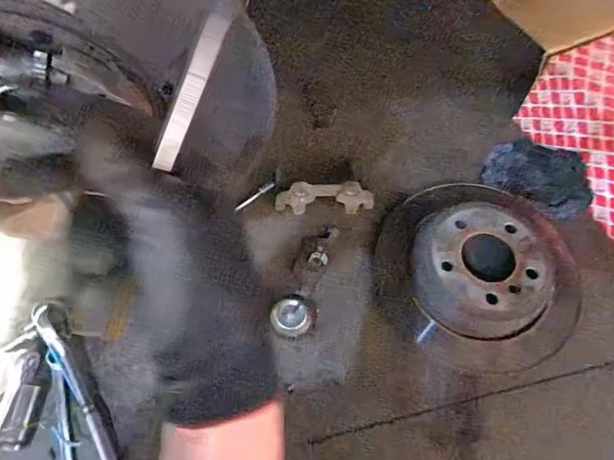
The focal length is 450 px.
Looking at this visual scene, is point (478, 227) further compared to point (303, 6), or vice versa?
point (303, 6)

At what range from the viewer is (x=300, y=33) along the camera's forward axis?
0.928m

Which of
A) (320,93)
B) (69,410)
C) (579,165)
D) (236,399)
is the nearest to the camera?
(236,399)

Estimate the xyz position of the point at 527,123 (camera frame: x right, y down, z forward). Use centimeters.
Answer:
(38.5, -18.6, 79.2)

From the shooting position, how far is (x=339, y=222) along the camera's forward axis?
0.711m

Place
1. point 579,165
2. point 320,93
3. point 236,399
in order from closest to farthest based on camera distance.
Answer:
point 236,399, point 579,165, point 320,93

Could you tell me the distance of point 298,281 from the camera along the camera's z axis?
2.210 feet

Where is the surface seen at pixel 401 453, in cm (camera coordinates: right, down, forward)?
(12.2, 28.8, 58.6)

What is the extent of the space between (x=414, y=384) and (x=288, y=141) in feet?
1.569

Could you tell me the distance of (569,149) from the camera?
2.399 ft

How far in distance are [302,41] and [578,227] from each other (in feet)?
2.067

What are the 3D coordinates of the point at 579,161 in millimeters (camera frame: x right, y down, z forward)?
(430, -108, 719)

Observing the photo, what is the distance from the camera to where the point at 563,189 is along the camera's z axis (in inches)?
28.88

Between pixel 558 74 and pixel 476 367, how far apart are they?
465 millimetres

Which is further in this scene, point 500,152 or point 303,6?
point 303,6

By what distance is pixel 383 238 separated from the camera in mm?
688

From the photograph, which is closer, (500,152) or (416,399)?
(416,399)

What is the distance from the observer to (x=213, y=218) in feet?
0.691

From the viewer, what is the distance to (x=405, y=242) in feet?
2.217

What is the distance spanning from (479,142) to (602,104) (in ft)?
0.623

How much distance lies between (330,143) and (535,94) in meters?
0.351

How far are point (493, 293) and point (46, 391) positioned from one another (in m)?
0.615

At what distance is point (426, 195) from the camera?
0.707 meters
